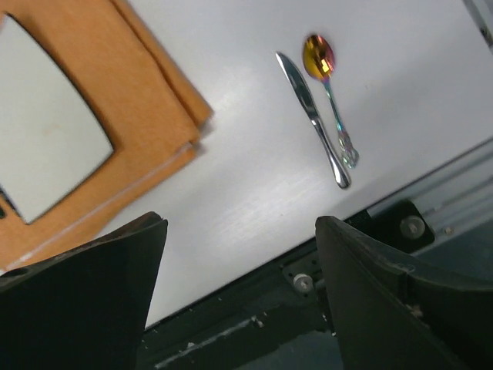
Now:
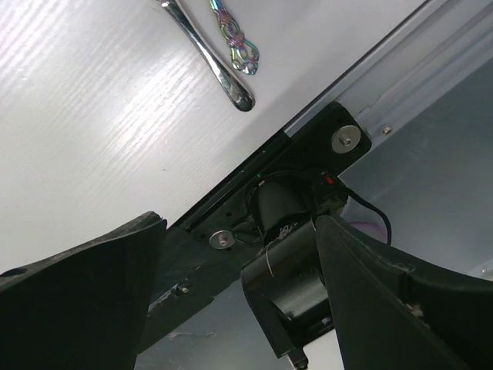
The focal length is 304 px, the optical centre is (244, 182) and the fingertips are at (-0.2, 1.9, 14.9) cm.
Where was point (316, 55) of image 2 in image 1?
[396, 165]
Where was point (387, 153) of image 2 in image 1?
[452, 255]
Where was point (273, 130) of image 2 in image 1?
[359, 208]
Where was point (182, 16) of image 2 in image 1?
[321, 130]
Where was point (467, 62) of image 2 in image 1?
out of view
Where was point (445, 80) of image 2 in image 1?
out of view
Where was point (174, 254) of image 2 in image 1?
[264, 285]
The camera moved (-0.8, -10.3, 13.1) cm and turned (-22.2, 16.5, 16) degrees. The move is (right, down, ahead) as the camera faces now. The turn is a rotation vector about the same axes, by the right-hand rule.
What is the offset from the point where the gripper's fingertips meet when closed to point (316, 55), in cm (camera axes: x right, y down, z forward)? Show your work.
Match in image 1: (396, 165)
Lens distortion: small
With the camera's turn undone = (396, 165) rotated by (22.2, -16.5, -16) degrees = (282, 14)
Disparity in y = 14 − 55 = -41 px
Pixels from centre = 14 − 182 = -168 px
Depth = (focal length × move down − pixels from centre × move ahead) / disparity = (304 × (-10.3) − (-168) × 13.1) / (-41) = (-3131.2 − (-2200.8)) / (-41) = -930.4 / (-41) = 22.7 cm
Right of the camera ≈ 5.5 cm
Down from the camera ≈ -9.6 cm
From the fingertips = (right, down, depth) − fingertips = (5.5, -9.6, 22.7) − (-0.2, 1.9, 14.9) = (5.7, -11.5, 7.8) cm
Between the fingers? no
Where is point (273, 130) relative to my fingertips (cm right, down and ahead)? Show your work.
Match in image 1: (359, 208)
Lens distortion: small
With the camera's turn undone = (359, 208) rotated by (22.2, -16.5, -16) degrees = (256, 69)
Disparity in y = 69 − 130 = -61 px
Pixels from centre = 69 − 182 = -113 px
Depth = (focal length × move down − pixels from centre × move ahead) / disparity = (304 × (-10.3) − (-113) × 13.1) / (-61) = (-3131.2 − (-1480.3)) / (-61) = -1650.9 / (-61) = 27.1 cm
Right of the camera = (x − centre x) × depth / focal length = (273 − 244) × 27.1 / 304 = 2.6 cm
Down from the camera = (y − centre y) × depth / focal length = (130 − 182) × 27.1 / 304 = -4.6 cm
From the fingertips = (right, down, depth) − fingertips = (2.6, -4.6, 27.1) − (-0.2, 1.9, 14.9) = (2.8, -6.5, 12.2) cm
Between the fingers? no
